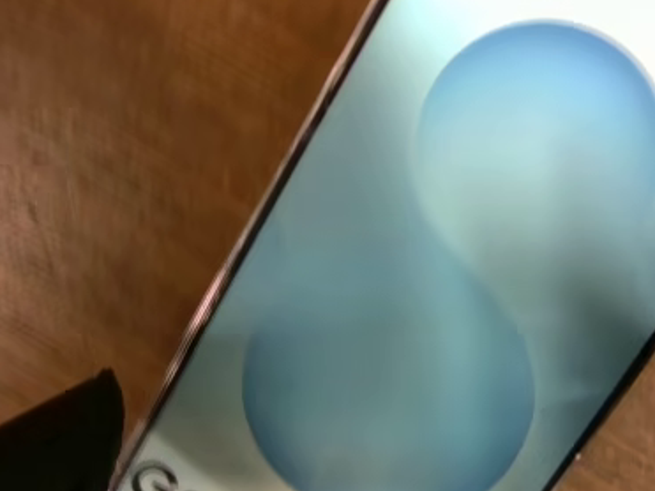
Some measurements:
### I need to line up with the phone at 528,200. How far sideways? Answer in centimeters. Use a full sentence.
The side offset from the fingertips to the phone at 528,200 works out to 2 centimeters right.

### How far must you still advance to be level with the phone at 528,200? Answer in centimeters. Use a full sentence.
Along the tool axis, the phone at 528,200 sits beyond the tool tip by 2 centimeters.

